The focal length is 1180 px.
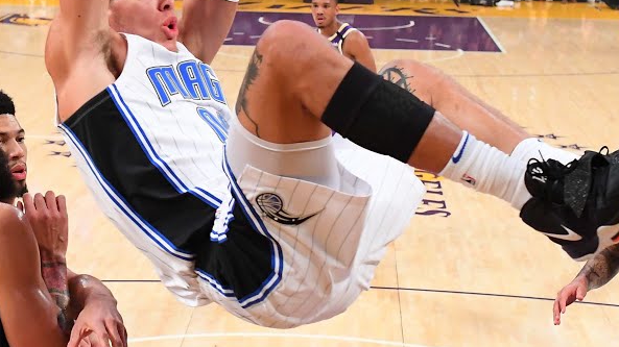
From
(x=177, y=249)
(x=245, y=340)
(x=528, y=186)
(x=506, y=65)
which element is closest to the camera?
(x=528, y=186)

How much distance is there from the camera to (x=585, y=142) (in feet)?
33.5

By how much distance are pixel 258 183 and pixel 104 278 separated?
165 inches

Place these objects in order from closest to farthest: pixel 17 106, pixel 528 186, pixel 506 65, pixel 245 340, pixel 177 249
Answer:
1. pixel 528 186
2. pixel 177 249
3. pixel 245 340
4. pixel 17 106
5. pixel 506 65

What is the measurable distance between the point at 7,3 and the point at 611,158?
1749cm

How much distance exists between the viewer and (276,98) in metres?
3.14

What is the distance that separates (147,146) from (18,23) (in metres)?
13.8

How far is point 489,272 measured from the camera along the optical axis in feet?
24.2

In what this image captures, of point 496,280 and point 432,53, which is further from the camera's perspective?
point 432,53

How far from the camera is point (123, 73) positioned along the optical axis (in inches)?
148

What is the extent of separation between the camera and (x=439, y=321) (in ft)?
21.8

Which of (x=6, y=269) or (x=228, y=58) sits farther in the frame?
(x=228, y=58)

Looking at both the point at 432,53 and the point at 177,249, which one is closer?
the point at 177,249

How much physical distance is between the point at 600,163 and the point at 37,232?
1.66 metres

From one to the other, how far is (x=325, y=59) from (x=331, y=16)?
4.32 m

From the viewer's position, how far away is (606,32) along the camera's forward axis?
56.2 feet

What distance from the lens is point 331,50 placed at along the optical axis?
120 inches

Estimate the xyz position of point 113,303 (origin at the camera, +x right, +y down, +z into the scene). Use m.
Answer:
(-0.57, 0.38, 3.47)

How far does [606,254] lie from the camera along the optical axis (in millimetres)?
4666

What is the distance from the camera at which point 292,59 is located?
3042 mm

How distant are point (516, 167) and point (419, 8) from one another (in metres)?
16.9

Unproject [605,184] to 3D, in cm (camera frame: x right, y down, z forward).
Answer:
(75, 3, 297)

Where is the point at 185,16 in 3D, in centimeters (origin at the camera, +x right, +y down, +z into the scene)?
(-47, -59, 444)
